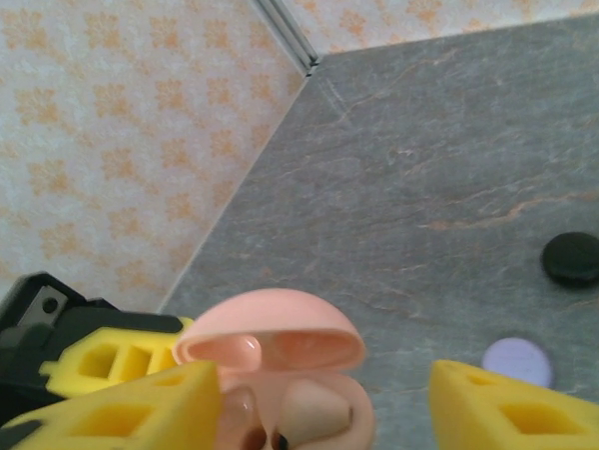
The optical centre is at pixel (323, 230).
### Output the position of the pale pink earbud minus the position of the fingertips, along camera axes x right, y down, z forward, in metres.
-0.002, 0.005, -0.005

